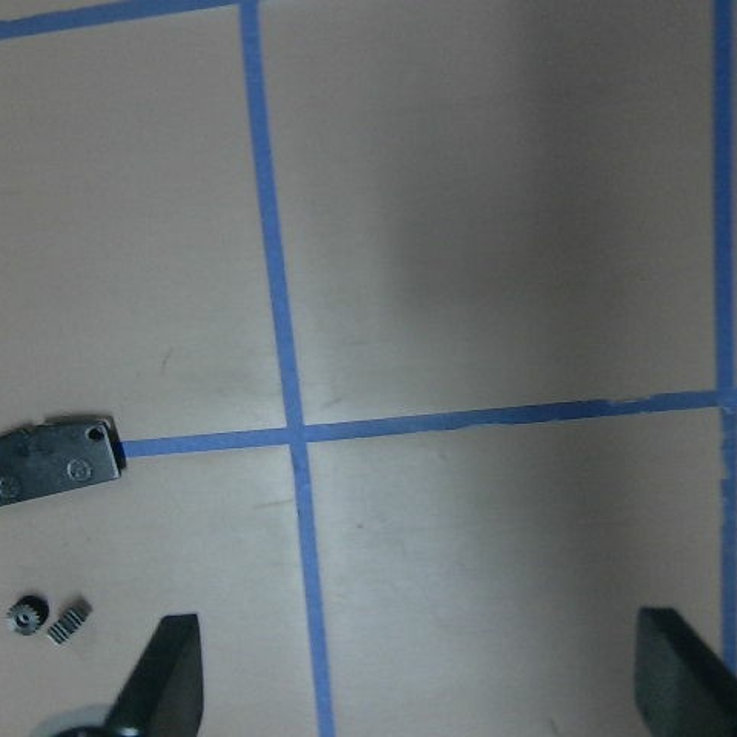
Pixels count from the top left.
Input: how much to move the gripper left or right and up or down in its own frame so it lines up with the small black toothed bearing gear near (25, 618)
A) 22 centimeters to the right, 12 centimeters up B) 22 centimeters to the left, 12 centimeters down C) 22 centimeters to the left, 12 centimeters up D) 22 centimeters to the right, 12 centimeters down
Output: B
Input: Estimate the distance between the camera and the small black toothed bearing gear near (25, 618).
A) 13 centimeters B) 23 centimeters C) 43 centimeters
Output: C
